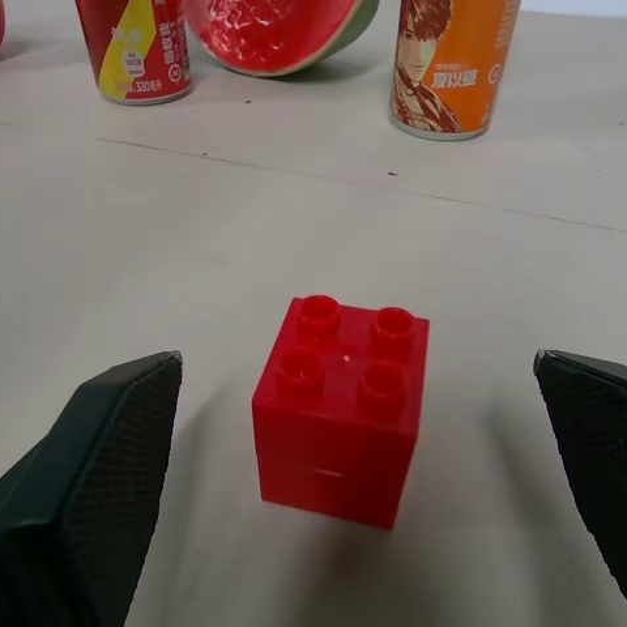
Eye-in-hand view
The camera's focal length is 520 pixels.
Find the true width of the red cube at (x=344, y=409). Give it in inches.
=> 1.2
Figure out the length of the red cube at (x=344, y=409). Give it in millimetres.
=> 47
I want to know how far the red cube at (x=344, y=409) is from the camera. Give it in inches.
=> 3.8
